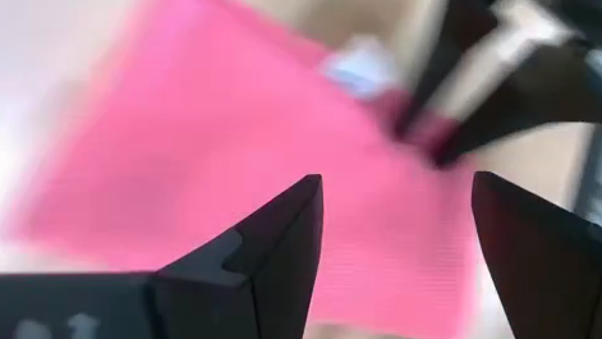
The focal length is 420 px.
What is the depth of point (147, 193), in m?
0.14
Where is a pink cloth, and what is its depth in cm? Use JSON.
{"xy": [216, 119], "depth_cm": 15.6}
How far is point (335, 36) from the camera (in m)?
0.19
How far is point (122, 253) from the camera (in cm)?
13.3
